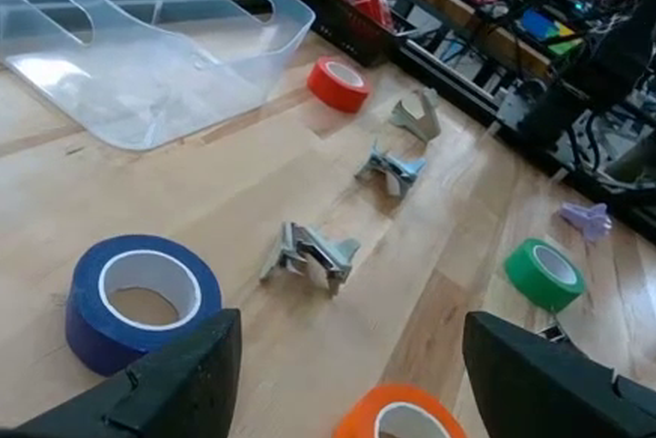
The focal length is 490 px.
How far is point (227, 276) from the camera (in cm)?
26.6
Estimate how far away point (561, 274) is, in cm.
40.0
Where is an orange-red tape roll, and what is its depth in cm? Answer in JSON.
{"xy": [399, 410], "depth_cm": 22.7}
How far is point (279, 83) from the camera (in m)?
0.48
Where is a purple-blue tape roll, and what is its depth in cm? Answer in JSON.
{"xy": [131, 261], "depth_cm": 21.7}
